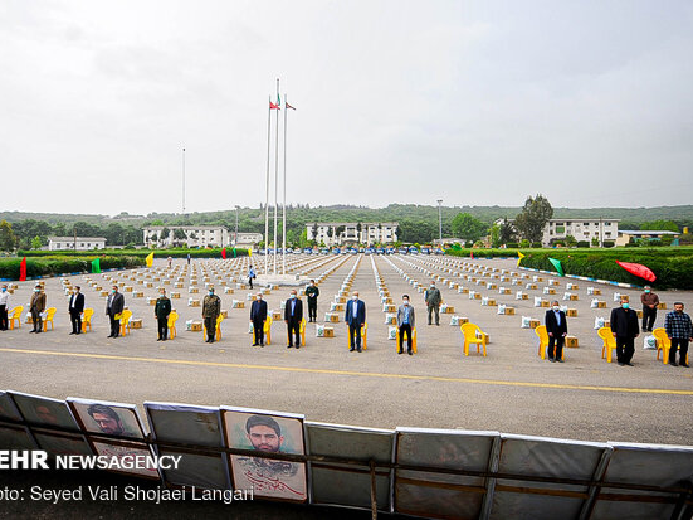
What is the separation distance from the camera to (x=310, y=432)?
437cm

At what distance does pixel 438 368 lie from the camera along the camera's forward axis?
11385mm

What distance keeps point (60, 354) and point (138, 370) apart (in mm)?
3516

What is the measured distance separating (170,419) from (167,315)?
11236 mm

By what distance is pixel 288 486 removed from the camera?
470 centimetres

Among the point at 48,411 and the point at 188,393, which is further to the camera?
the point at 188,393

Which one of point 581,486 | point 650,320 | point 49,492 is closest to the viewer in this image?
point 581,486

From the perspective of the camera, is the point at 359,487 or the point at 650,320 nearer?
the point at 359,487

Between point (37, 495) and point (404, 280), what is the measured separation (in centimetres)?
3615

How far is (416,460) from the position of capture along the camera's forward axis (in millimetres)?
4329

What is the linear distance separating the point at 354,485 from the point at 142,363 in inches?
346

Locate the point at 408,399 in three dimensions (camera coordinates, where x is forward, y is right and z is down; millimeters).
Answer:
(8788, 1185, 2698)

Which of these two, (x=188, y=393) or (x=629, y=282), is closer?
(x=188, y=393)

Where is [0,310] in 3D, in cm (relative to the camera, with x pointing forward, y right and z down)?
(1620, -1258, 184)

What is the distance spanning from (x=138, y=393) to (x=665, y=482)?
28.0ft

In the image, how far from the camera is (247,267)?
5690cm

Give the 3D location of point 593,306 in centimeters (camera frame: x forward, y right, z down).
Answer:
(2356, 1261, 239)

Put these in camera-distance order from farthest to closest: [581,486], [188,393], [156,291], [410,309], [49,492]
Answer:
1. [156,291]
2. [410,309]
3. [188,393]
4. [49,492]
5. [581,486]

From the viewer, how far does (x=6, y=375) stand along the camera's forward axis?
10183 mm

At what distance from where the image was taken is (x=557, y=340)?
1229cm

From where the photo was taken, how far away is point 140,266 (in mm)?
63506

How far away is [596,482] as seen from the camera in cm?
414

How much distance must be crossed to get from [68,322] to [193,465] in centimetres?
1658
